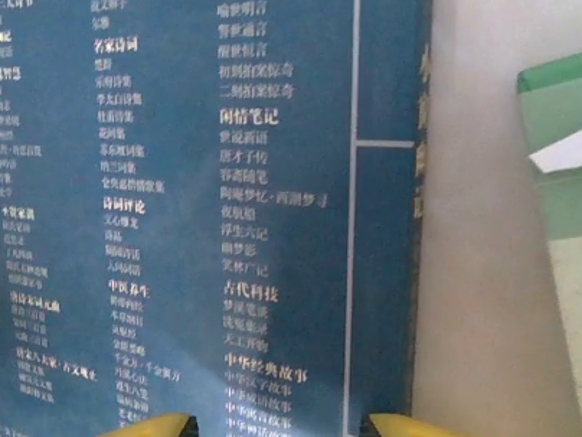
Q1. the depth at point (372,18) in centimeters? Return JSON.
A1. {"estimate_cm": 8.3}

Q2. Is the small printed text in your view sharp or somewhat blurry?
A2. The small printed text looks somewhat blurry.

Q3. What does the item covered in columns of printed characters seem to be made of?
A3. It seems to be made of paper or card.

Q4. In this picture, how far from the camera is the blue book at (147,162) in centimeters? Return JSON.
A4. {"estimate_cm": 10.7}

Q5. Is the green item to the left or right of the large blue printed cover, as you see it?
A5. Right

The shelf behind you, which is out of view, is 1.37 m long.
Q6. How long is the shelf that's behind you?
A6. 1.37 m

